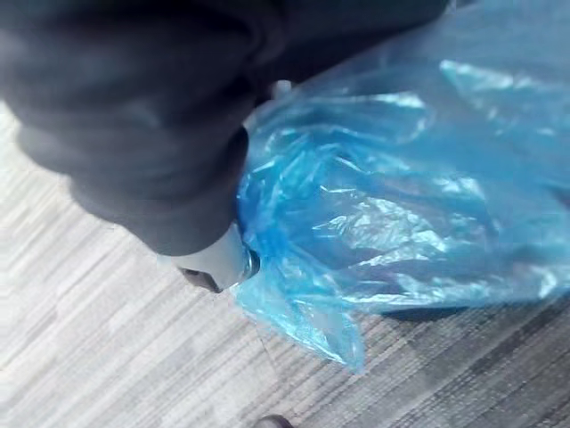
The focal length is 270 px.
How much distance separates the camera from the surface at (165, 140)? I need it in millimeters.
Depth: 100 millimeters.
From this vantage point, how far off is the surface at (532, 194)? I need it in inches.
It's about 4.5 inches away.
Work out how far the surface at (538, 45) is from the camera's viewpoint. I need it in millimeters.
The surface at (538, 45) sits about 99 millimeters away.
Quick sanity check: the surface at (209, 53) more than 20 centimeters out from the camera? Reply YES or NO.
NO.
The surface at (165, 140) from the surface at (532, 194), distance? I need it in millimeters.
154 millimeters or so.
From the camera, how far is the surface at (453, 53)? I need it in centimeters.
11.6 centimeters.
